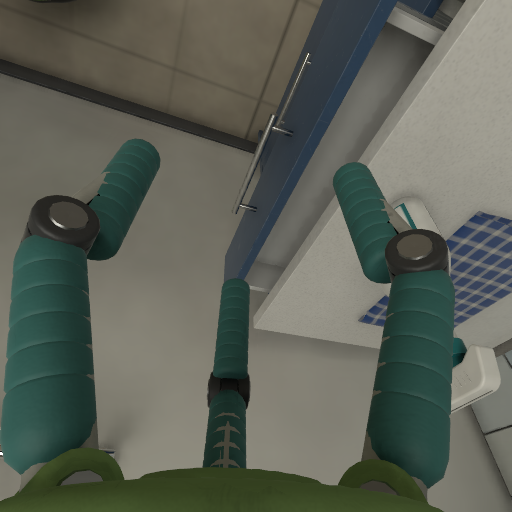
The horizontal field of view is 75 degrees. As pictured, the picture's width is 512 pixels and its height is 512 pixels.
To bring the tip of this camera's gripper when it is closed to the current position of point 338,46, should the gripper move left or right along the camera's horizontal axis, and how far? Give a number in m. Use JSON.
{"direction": "right", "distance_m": 0.108}

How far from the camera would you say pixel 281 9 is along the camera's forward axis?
1.055m

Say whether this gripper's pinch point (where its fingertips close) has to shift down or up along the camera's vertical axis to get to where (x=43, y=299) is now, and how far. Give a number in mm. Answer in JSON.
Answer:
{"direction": "down", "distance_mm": 19}

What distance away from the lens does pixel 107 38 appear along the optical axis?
110.1 centimetres

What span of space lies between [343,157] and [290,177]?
0.515 ft

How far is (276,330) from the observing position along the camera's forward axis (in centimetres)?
75.3

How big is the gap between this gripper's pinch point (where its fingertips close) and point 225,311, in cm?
4.1

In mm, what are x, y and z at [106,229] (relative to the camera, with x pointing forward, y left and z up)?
(80, 36, 6)

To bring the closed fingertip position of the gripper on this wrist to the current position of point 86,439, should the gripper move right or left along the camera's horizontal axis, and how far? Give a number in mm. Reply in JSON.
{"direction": "left", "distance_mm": 23}

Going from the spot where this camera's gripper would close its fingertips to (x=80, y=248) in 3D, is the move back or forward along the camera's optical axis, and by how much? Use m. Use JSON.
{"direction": "back", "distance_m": 0.055}

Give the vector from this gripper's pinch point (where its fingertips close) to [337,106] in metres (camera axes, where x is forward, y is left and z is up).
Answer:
(0.284, -0.107, 0.175)

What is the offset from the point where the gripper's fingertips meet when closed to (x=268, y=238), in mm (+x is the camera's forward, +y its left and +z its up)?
(605, -33, 28)

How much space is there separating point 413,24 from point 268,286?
0.523 m

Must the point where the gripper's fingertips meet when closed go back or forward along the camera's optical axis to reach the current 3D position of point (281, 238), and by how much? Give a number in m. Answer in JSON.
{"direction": "forward", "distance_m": 0.607}

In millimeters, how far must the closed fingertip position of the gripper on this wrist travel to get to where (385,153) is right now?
363

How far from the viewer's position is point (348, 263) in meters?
0.586

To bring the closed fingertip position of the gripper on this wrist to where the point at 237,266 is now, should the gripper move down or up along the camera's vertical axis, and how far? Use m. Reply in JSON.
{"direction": "down", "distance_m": 0.032}

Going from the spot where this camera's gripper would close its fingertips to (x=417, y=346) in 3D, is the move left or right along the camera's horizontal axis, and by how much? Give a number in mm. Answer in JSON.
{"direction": "right", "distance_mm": 37}

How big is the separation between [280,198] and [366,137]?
192mm

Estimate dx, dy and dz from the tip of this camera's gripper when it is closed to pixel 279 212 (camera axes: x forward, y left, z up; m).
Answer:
(0.409, -0.043, 0.060)
